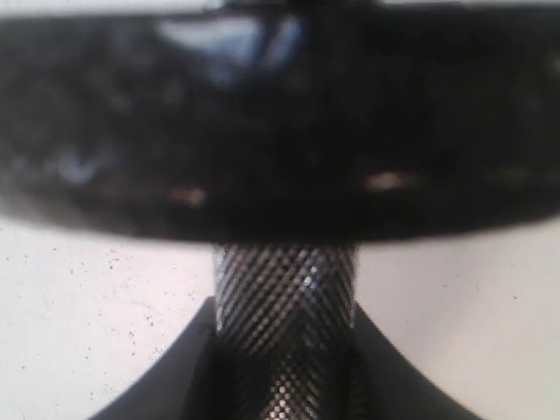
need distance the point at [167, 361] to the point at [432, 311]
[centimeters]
12.4

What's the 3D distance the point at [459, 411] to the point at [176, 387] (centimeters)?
4.2

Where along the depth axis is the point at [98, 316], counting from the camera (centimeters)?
17.6

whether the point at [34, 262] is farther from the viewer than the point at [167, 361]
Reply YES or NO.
YES

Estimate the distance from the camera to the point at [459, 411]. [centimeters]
7.3

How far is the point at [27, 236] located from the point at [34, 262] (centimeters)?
0.9

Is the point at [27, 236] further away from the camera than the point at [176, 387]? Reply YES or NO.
YES

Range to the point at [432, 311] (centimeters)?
18.4

